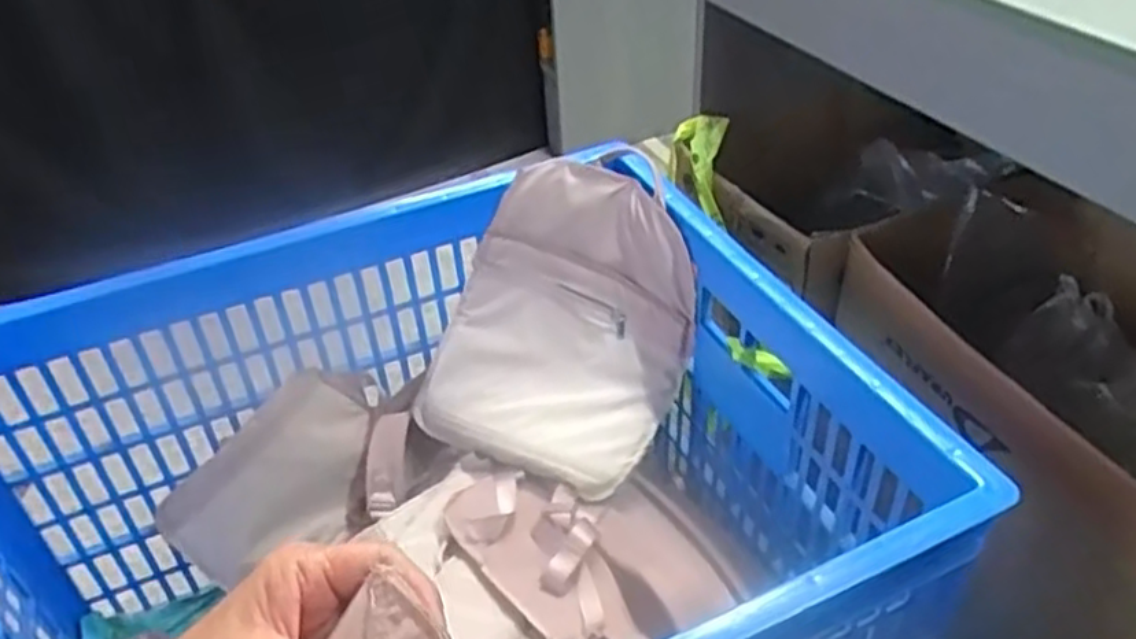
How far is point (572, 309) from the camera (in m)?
0.96
